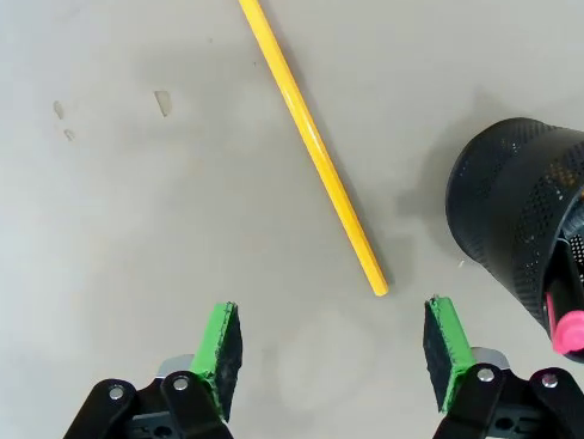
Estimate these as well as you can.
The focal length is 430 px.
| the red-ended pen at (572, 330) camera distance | 3.8 inches. |
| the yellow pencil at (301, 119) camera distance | 7.5 inches. |
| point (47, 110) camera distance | 7.7 inches. |
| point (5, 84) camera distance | 7.5 inches. |
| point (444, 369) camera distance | 4.4 inches. |
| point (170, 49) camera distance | 7.4 inches. |
